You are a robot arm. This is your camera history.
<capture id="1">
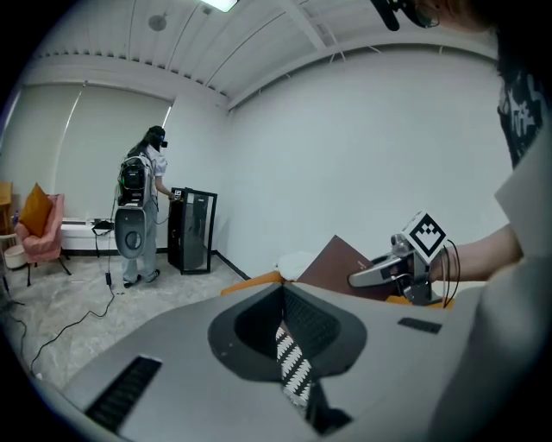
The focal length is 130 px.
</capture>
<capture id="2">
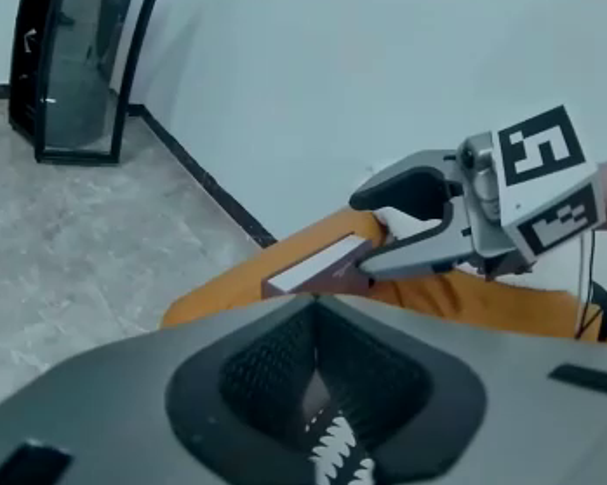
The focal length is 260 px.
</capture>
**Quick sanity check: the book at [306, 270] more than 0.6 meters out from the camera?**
Nope.

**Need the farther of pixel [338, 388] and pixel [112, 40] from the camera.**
Pixel [112, 40].

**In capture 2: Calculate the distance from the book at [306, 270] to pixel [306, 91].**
About 0.73 meters.

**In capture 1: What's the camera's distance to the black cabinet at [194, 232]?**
About 1.41 meters.

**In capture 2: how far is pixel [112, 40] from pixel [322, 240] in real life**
About 1.10 meters.

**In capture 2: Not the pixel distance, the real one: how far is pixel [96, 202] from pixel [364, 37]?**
About 1.14 meters.

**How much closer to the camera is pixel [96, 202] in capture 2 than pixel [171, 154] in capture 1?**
0.66 meters.

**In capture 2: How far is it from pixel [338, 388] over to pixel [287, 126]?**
About 0.89 meters.

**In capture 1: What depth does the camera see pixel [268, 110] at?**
About 1.39 meters.

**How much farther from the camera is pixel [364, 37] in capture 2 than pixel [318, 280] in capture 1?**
0.38 meters.

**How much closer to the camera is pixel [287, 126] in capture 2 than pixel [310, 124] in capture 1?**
0.16 meters.

